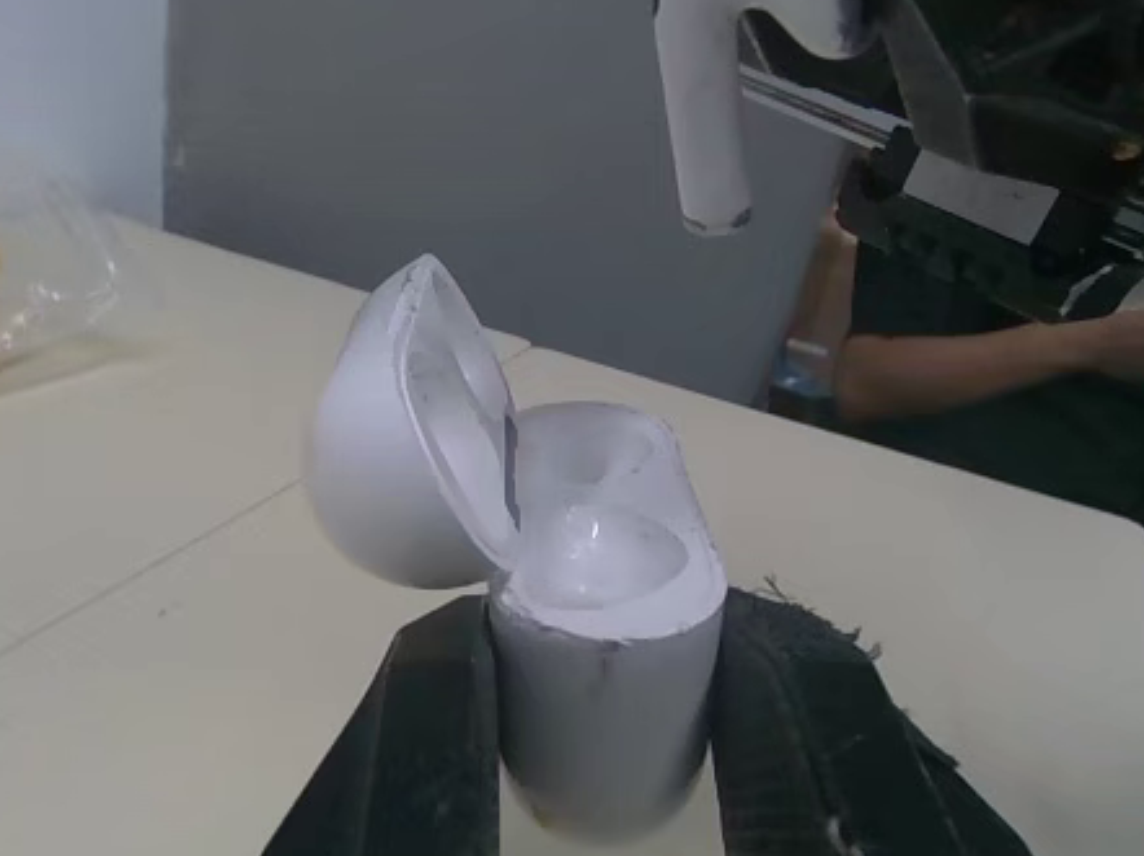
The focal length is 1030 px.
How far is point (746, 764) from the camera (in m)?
0.079
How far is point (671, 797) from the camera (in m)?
0.094
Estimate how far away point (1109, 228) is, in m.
0.116
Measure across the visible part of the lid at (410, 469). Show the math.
Real size ≈ 3.1 cm
Endpoints: (405, 270), (413, 586)
Size in pixels = √((413 - 405)² + (586 - 270)²) = 316 px
